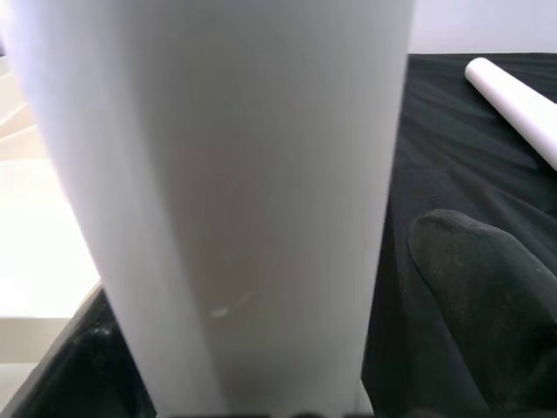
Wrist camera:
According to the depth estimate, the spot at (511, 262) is 6.6 centimeters from the camera.
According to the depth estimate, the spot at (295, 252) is 6.3 centimeters from the camera.
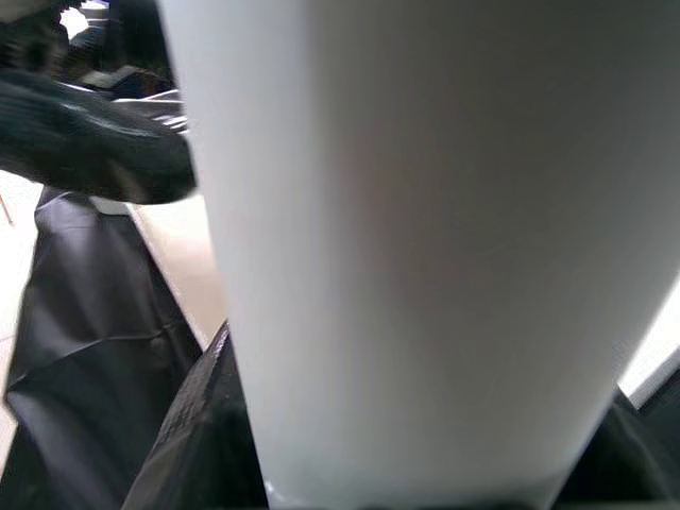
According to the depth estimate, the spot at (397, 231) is 4.5 centimeters from the camera.
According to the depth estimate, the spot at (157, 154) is 8.1 centimeters from the camera.
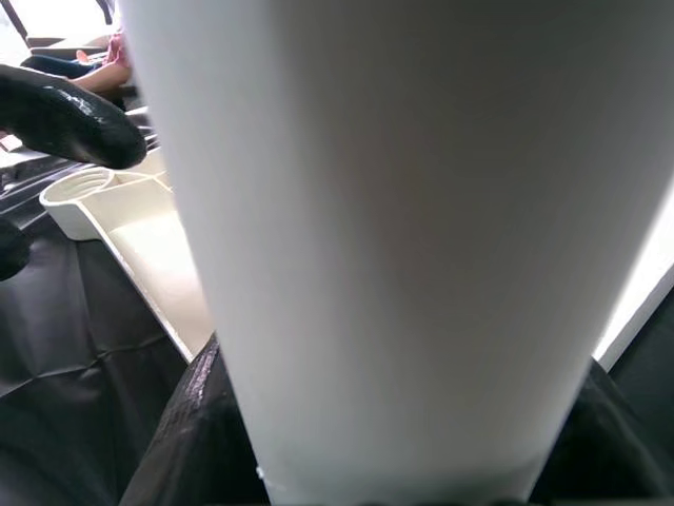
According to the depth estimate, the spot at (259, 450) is 6.2 centimeters from the camera.
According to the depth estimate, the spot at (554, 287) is 4.9 centimeters from the camera.
